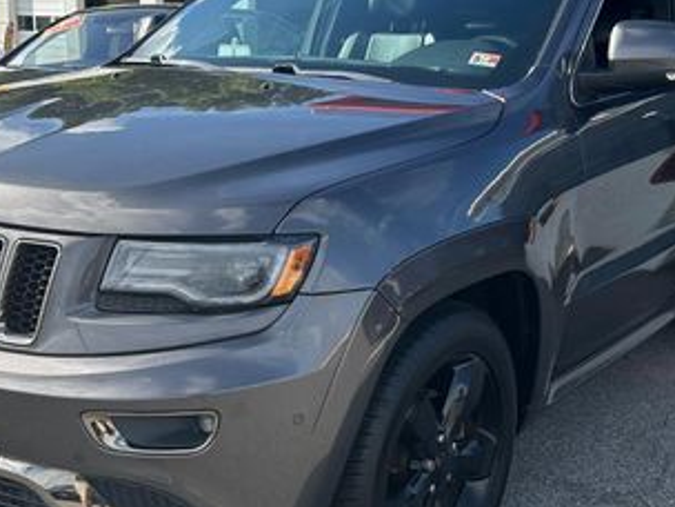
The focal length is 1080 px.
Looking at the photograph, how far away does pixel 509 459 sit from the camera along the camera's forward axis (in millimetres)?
3062

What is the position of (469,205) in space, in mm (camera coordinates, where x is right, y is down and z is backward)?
(320, -113, -2660)

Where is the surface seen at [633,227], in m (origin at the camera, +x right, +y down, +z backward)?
(0.98, -0.08, -3.62)

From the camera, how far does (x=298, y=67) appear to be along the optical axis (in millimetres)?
3426

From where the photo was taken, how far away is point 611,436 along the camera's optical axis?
13.6ft

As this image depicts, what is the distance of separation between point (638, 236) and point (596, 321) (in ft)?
1.19

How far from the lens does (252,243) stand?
2.23 m

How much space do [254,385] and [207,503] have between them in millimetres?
274

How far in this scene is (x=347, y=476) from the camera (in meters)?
2.41

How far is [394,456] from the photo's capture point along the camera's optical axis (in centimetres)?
262

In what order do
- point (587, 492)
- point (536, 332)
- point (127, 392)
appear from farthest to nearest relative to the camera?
point (587, 492) > point (536, 332) > point (127, 392)

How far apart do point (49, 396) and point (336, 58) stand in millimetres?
1739

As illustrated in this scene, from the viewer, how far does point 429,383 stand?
2.68 metres

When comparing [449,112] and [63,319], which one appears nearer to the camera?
[63,319]

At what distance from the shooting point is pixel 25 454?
7.27 feet

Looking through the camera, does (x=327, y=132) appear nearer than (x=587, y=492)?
Yes

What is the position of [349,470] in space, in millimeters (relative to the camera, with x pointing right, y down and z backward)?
(28, 490, -2406)

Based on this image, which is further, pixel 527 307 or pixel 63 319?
pixel 527 307

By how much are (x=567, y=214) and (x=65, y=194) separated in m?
1.50

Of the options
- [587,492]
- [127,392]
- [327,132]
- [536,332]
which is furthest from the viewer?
[587,492]

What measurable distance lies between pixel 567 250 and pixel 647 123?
2.46 ft

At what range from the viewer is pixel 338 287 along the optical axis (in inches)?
89.4

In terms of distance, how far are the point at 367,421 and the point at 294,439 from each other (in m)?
0.25
